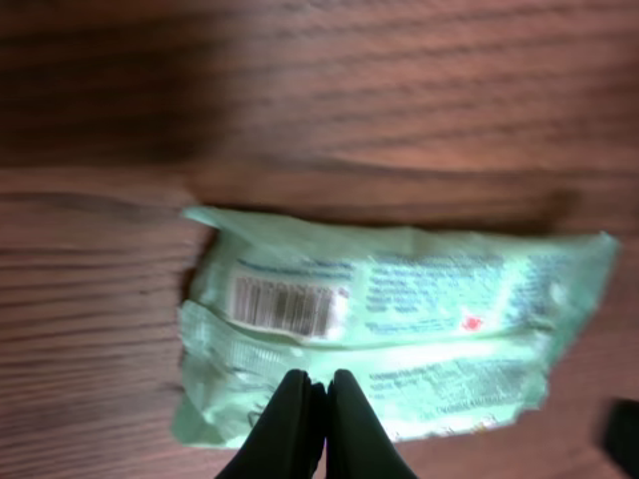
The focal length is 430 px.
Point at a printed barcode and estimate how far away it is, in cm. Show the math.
Location: (276, 305)
Edge pixels: (233, 301), (331, 313)
Apparent size = √((331 − 233)² + (313 − 301)²) = 99 px
Real size ≈ 2.5 cm
Distance from the camera = focal length × real size ÷ apparent size = 430 × 2.5 ÷ 99 = 10.9 cm
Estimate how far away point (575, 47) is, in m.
0.123
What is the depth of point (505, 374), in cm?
14.2
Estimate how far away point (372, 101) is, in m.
0.114
